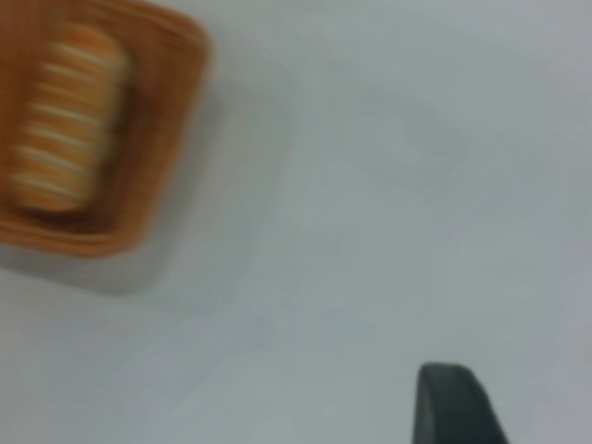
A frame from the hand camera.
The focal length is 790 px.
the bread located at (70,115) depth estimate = 0.573 m
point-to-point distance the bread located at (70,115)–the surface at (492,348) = 0.355 m
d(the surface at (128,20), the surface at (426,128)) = 0.255 m
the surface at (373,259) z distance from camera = 0.616 m
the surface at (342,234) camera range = 0.623 m
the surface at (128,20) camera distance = 0.593 m
